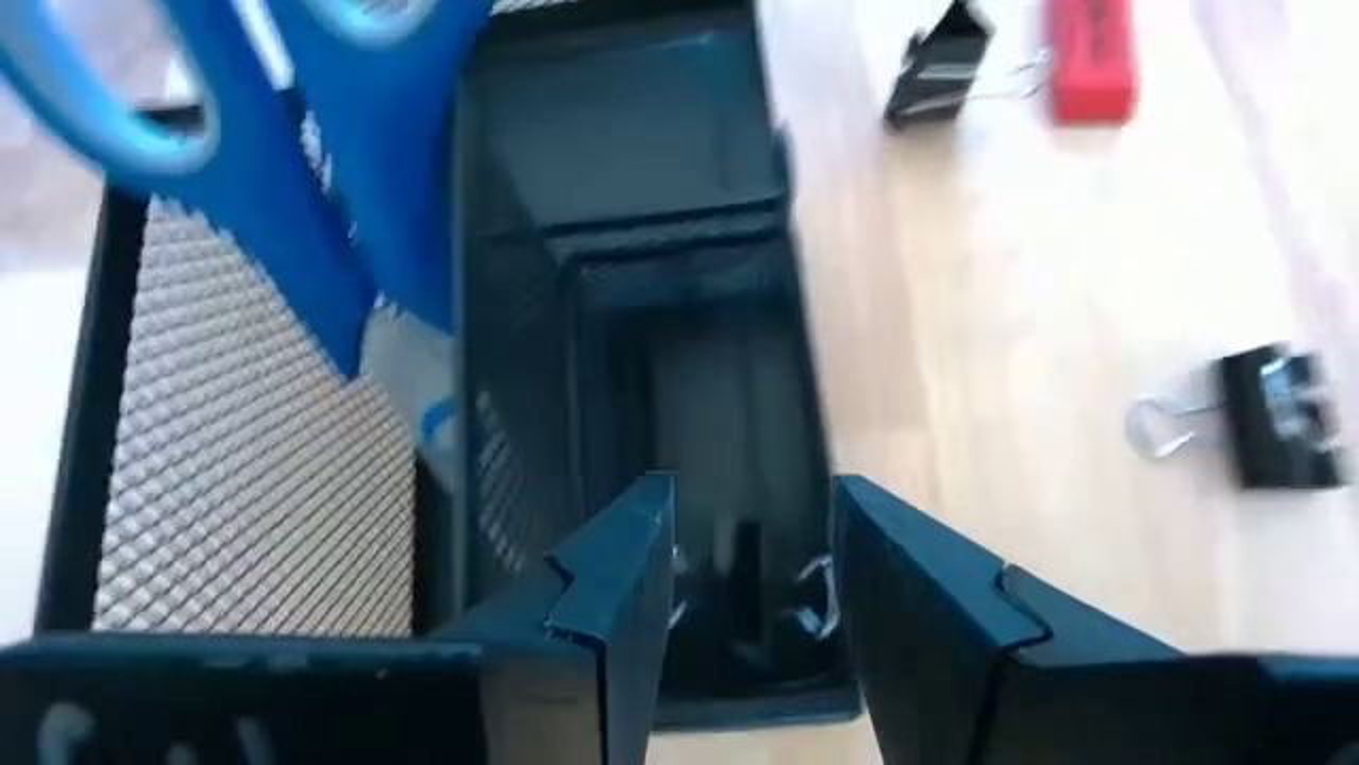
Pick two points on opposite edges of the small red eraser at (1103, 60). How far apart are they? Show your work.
True size ≈ 2.2 cm
Opposite edges: (1052, 63), (1135, 59)
Size in the image = sqrt((1135 - 1052)^2 + (63 - 59)^2) = 83 px
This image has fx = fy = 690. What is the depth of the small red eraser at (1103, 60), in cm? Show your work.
Depth = focal length * true size / size in the image = 690 * 2.2 / 83 = 18.3 cm
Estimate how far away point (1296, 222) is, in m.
0.18
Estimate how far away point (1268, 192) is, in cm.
18.4
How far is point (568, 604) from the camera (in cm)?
6.5
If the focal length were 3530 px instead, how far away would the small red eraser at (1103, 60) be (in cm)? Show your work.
Depth = focal length * true size / size in the image = 3530 * 2.2 / 83 = 93.6 cm
